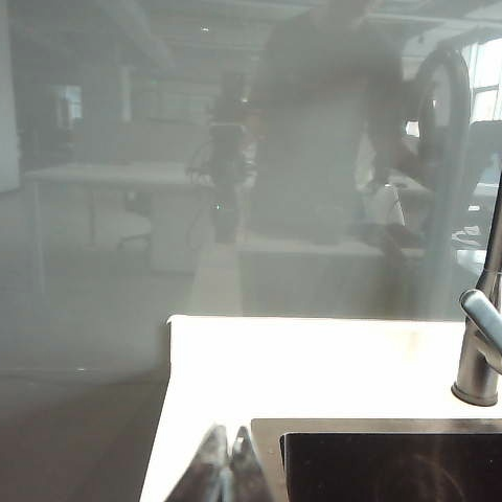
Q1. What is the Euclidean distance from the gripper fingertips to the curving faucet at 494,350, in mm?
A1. ~414 mm

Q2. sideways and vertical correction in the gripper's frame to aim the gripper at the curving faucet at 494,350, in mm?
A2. right 210 mm, down 217 mm

